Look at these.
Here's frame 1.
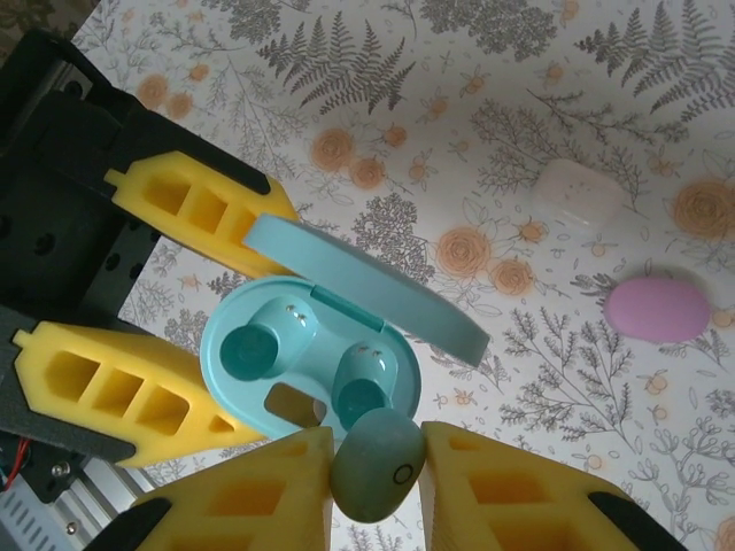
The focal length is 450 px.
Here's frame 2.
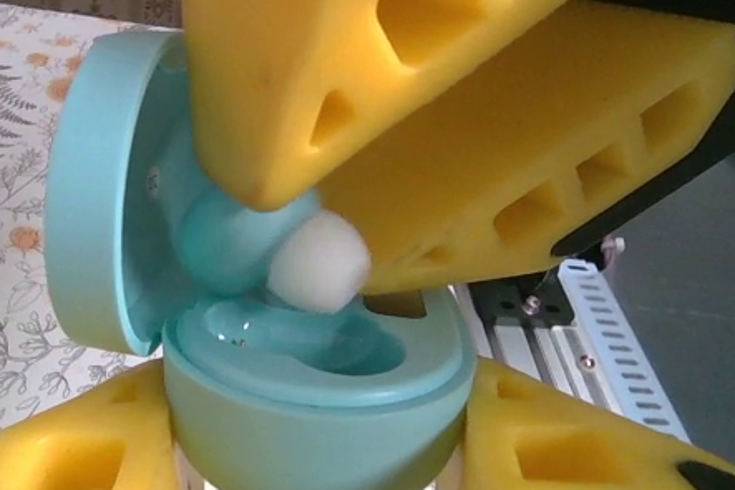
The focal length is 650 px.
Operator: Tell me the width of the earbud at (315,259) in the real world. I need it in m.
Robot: 0.011m.
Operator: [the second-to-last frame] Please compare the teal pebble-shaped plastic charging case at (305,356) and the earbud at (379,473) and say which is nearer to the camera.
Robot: The earbud.
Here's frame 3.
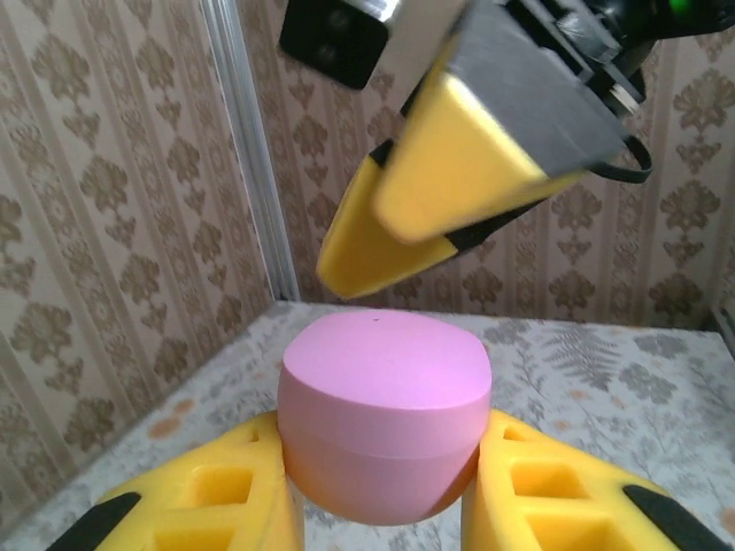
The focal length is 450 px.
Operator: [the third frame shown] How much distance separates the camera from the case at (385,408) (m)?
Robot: 0.066m.
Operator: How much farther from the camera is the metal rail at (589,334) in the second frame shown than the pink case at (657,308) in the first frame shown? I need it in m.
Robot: 0.169m.
